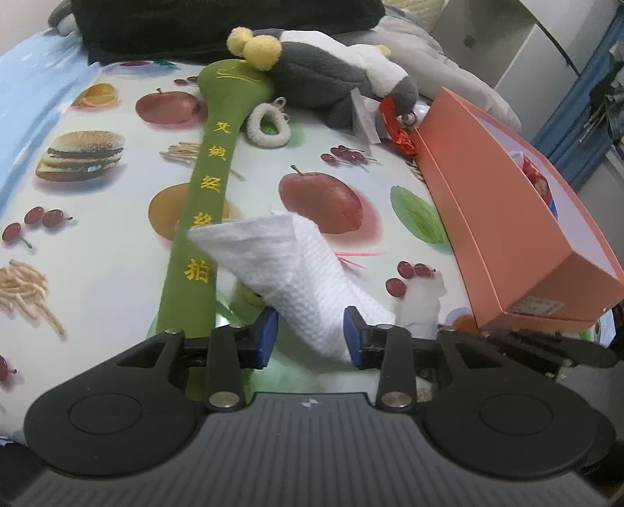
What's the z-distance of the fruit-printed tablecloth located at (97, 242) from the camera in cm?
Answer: The camera is 16.5 centimeters from the fruit-printed tablecloth located at (97, 242).
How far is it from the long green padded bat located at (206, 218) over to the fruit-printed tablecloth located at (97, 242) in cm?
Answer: Around 8.5 centimeters.
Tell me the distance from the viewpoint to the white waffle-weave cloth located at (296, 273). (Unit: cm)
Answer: 14.1 centimeters, roughly.
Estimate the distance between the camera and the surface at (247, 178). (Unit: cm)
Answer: 25.9 centimeters from the camera.
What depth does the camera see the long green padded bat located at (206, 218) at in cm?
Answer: I'd say 18.1 centimeters.
